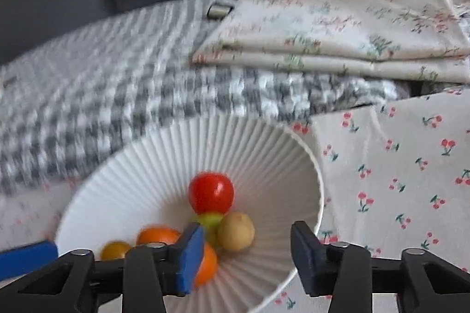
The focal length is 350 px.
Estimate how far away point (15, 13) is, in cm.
77.4
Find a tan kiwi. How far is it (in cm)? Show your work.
Location: (236, 232)
Endpoints: (235, 212), (235, 253)
Size in the image = 253 - 212 = 41 px
Real size ~ 2.8 cm
Distance = focal length * real size / size in the image = 350 * 2.8 / 41 = 23.9 cm
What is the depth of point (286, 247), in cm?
20.4
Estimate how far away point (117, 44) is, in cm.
56.3
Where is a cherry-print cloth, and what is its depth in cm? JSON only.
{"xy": [455, 179], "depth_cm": 23.1}
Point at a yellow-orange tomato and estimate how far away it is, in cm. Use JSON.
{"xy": [115, 249], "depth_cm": 22.2}
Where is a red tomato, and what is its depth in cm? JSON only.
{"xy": [211, 191], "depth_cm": 25.8}
